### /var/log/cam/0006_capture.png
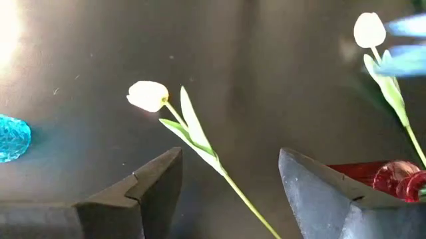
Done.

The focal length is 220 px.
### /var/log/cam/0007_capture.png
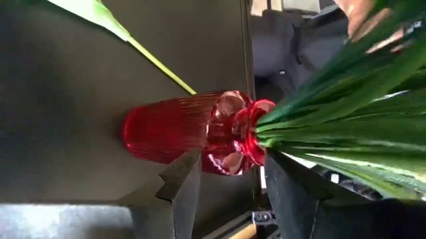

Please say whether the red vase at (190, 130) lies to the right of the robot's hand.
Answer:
no
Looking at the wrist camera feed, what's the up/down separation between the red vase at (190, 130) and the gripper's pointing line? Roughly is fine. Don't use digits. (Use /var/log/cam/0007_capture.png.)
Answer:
six millimetres up
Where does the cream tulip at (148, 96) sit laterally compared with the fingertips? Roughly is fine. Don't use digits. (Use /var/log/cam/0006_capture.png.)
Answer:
ninety-two millimetres to the left
